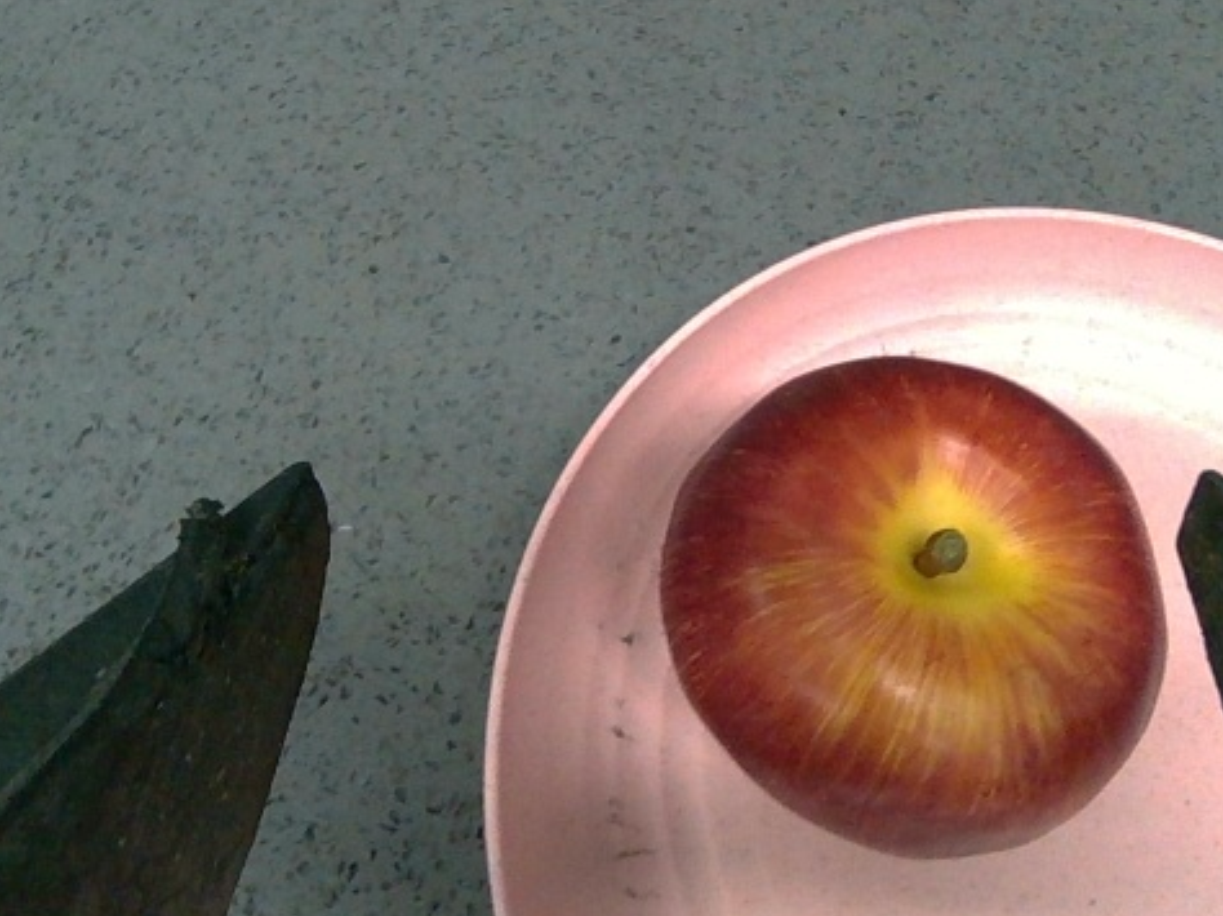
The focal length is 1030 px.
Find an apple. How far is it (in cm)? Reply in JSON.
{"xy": [914, 607], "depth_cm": 14.0}
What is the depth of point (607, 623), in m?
0.201
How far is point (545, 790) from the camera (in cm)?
18.1
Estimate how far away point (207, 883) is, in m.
0.080
